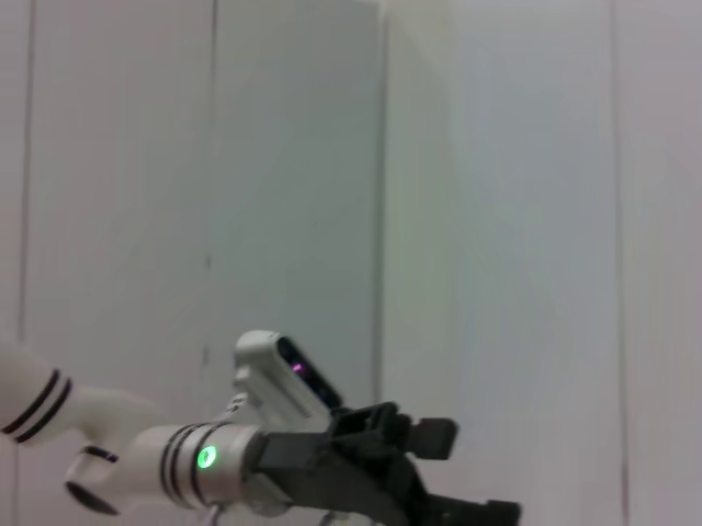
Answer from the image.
### Between pixel (437, 137) and pixel (30, 195), which is further from where the shot was taken?
pixel (30, 195)

### Work out how far pixel (244, 251) is from the camera's viewpoint. In meters, please. Roughly is fine.
1.4 meters

### What is the distance between the camera and pixel (236, 221)? In meters, please. Roughly is fine.
1.4 meters

### Let me know the depth of pixel (51, 21). In meters, please. Roughly is fine.
1.4 meters

### What's the depth to pixel (137, 286)? In meters, please. Roughly is fine.
1.4 meters

### Is the gap between the camera and pixel (343, 283) smaller than 2.2 meters? Write 1 for yes and 0 for no.
1

### Taking depth into account, what's the distance between pixel (30, 195) and pixel (51, 21)? In meters, please. Roughly is fine.
0.4 meters

